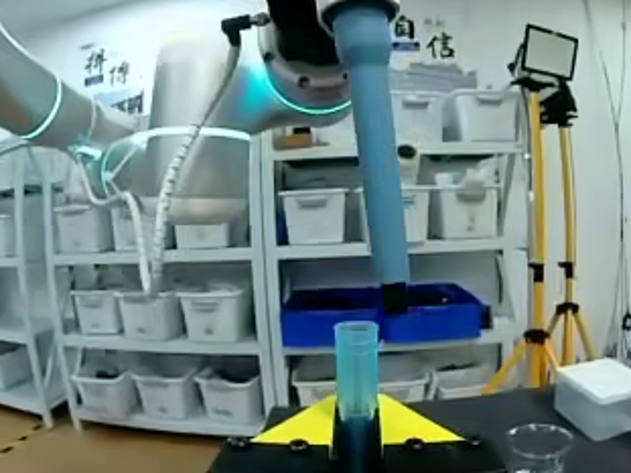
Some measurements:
Of pixel <368, 266> and pixel <471, 163>, the shallower in depth is pixel <471, 163>.
Of pixel <542, 293> and pixel <546, 112>, the more distant from the viewpoint is pixel <546, 112>.
Of pixel <441, 277> and pixel <250, 256>, the camera is farther from pixel <441, 277>.
